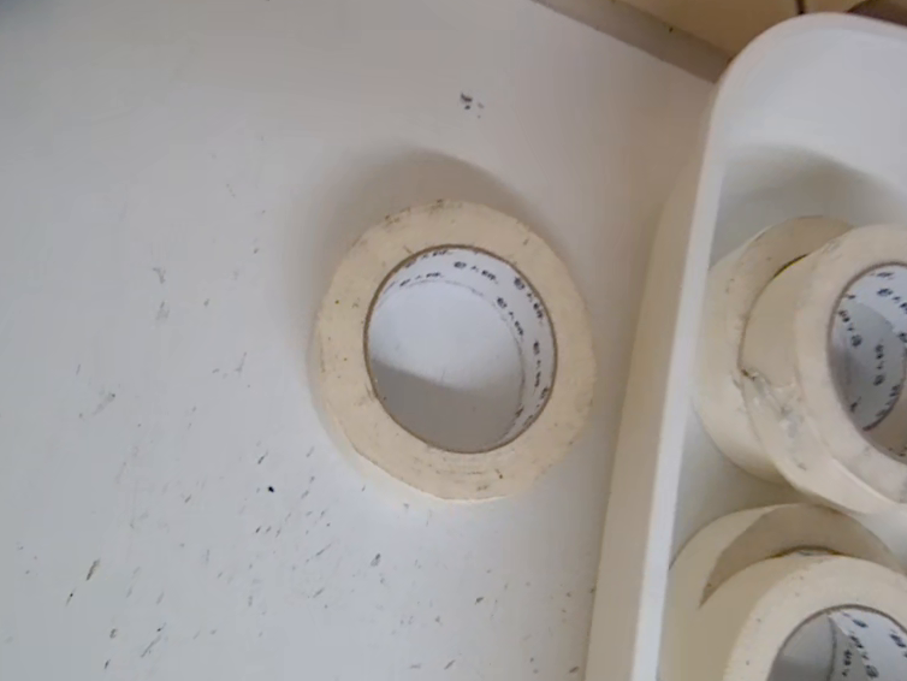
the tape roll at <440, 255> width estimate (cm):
11.3
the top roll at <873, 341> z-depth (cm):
37.7
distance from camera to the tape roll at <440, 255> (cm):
32.8
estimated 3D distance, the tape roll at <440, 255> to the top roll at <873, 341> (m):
0.208
